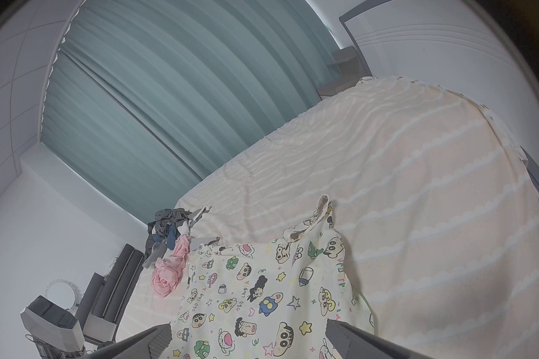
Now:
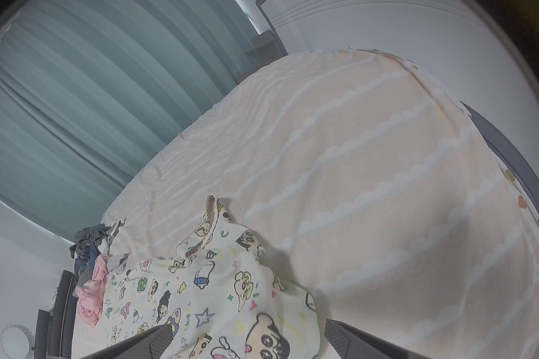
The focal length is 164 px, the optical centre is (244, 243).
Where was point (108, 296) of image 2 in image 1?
[193, 272]
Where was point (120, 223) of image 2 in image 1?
[205, 210]
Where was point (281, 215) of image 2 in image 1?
[394, 224]
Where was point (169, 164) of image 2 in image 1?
[260, 164]
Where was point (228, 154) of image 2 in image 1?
[334, 165]
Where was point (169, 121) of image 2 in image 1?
[253, 124]
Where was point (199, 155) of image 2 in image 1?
[298, 160]
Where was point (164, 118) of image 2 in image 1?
[248, 120]
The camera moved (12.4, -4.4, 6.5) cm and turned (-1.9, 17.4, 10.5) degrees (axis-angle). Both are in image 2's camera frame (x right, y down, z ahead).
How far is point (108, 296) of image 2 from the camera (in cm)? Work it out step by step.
In image 1: (193, 272)
Lens distortion: too large to triangulate
Estimated depth ≈ 43.6 cm
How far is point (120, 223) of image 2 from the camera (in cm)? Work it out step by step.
In image 1: (205, 210)
Lens distortion: too large to triangulate
Estimated depth ≈ 71.5 cm
